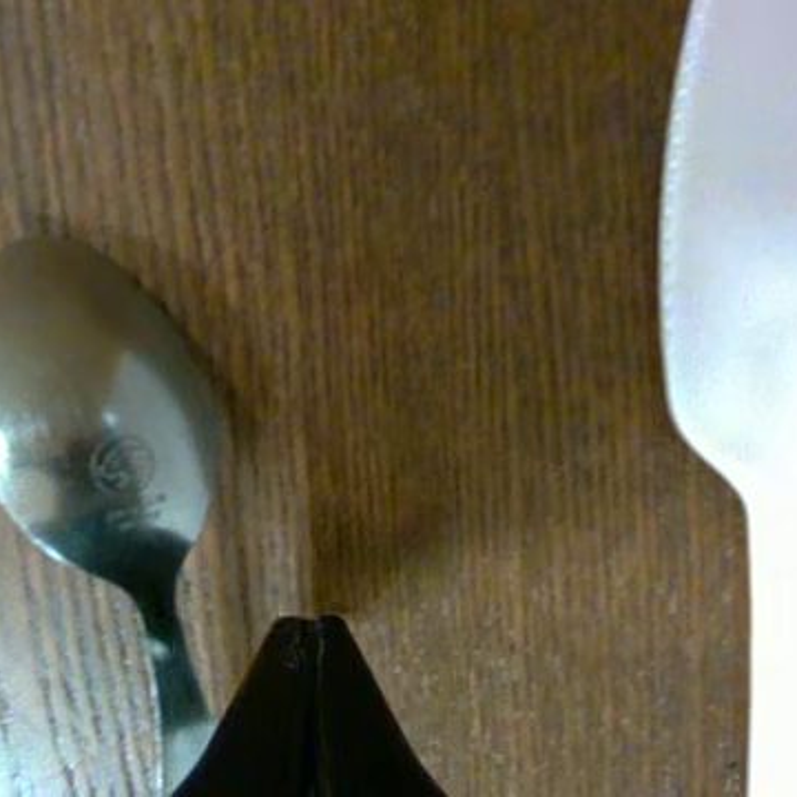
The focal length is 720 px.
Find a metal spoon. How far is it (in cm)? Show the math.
Position in the image: (89, 412)
Edge pixels: (40, 546), (218, 442)
Apparent span = sqrt((218 - 40)**2 + (546 - 442)**2) = 206 px
Real span ~ 2.7 cm
Distance from the camera = focal length * real span / apparent span = 720 * 2.7 / 206 = 9.4 cm
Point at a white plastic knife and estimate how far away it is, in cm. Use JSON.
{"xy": [740, 224], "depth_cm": 9.4}
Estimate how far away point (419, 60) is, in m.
0.089
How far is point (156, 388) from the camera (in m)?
0.091
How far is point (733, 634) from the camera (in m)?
0.113
